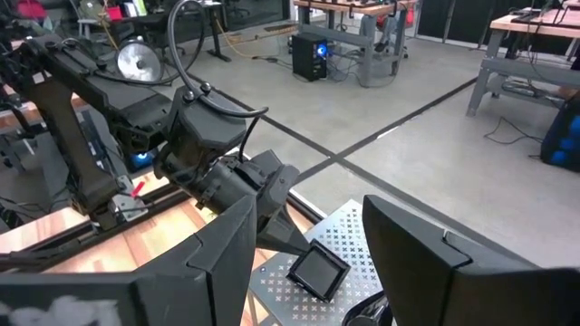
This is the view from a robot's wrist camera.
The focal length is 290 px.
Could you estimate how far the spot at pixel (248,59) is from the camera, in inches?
179.0 inches.

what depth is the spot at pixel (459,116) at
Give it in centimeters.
280.3 centimeters.

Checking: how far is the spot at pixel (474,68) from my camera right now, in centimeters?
379.9 centimeters.

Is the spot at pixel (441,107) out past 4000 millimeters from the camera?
No.

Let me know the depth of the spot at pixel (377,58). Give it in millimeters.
3408 millimeters.

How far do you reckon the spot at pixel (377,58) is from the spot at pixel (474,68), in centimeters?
143.7 centimeters.

